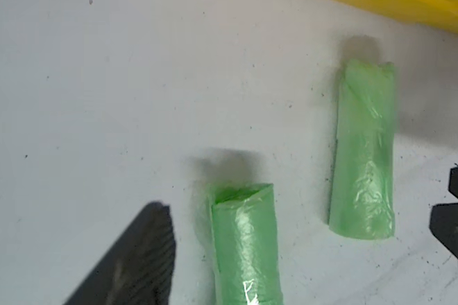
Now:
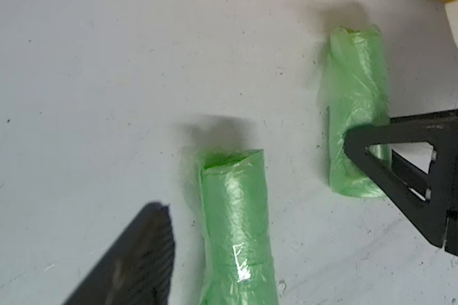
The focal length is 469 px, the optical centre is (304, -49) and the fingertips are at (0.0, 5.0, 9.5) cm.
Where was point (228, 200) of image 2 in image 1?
[238, 236]
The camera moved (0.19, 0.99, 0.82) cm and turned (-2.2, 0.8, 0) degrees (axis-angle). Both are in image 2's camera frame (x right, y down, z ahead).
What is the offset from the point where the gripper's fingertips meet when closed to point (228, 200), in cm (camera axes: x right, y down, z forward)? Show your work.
Match in image 1: (238, 236)
Lens distortion: small, but non-square pixels can throw off triangulation
Depth by eye ≈ 25.9 cm
Right of the camera ≈ -4.3 cm
Down from the camera ≈ 12.9 cm
Offset = (right, down, depth) - fingertips = (-4.3, 12.9, 25.9) - (0.0, 5.0, 9.5) = (-4.3, 7.9, 16.4) cm
Is that point where the fingertips would close? no
